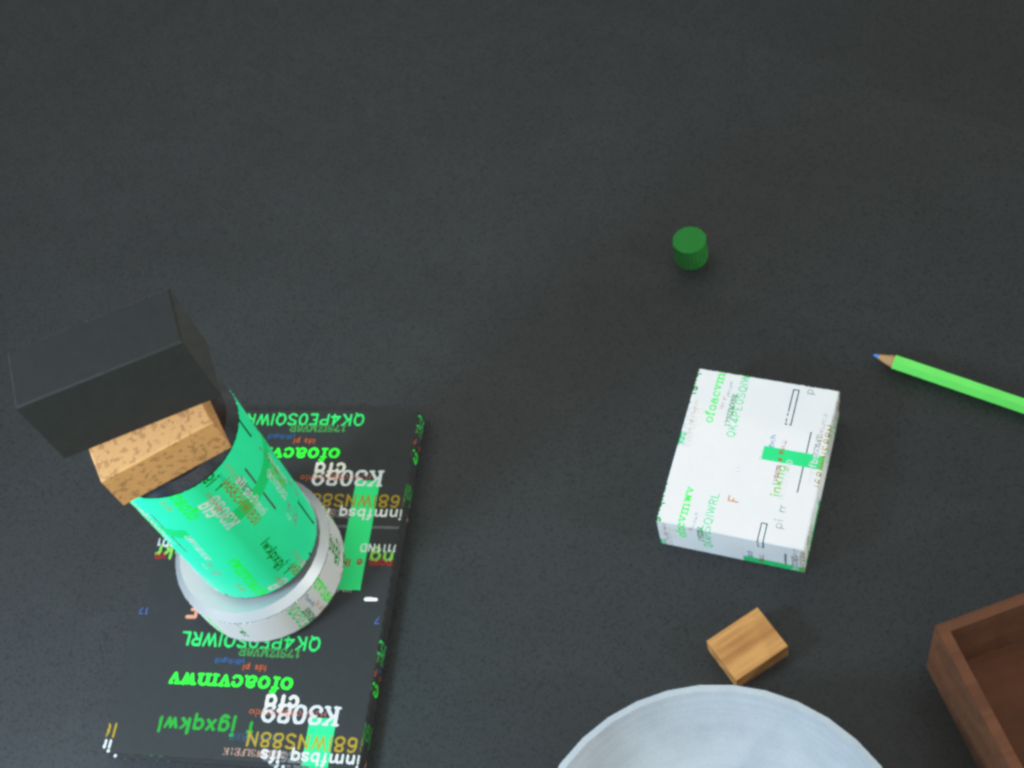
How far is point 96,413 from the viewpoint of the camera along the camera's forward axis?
55.1 cm

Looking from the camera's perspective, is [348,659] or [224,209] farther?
[224,209]

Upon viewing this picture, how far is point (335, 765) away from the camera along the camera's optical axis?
66.3 cm

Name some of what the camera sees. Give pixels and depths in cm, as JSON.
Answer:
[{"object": "cap", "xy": [690, 248], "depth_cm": 78.0}, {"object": "block", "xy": [747, 647], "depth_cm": 65.2}]

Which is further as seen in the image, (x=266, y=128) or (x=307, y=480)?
(x=266, y=128)

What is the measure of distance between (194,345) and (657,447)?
0.926 ft

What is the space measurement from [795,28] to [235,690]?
54.6 centimetres

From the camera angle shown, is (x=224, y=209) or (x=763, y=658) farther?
(x=224, y=209)

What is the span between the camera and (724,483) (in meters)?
0.68

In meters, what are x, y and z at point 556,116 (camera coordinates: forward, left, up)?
(0.877, -0.029, 0.176)

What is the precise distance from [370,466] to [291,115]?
0.982 ft

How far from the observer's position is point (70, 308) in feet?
2.85

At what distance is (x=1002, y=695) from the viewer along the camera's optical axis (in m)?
0.63

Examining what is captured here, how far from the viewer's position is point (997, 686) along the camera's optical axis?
2.064 ft

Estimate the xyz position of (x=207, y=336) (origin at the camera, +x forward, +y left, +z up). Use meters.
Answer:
(0.835, 0.191, 0.030)

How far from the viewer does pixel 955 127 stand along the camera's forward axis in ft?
2.66

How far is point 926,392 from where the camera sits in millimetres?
720

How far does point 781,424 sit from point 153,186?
1.545 ft
